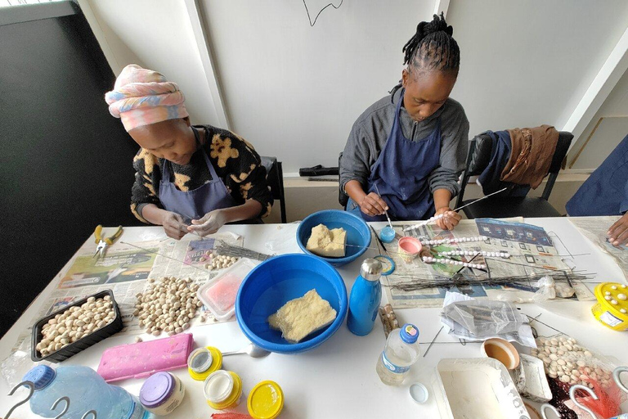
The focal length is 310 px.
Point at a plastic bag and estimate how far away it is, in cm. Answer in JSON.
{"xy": [485, 317], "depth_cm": 77.1}
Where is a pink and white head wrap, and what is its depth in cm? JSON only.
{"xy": [145, 98], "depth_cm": 81.1}
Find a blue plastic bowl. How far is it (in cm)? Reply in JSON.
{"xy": [281, 291], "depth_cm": 82.8}
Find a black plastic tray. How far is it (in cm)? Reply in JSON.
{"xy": [81, 341], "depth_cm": 70.8}
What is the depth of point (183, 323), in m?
0.777
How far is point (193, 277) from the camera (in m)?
0.893
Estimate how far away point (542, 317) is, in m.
0.802
